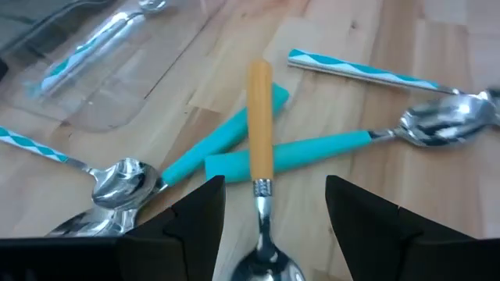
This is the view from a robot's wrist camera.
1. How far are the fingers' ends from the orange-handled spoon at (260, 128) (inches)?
2.4 in
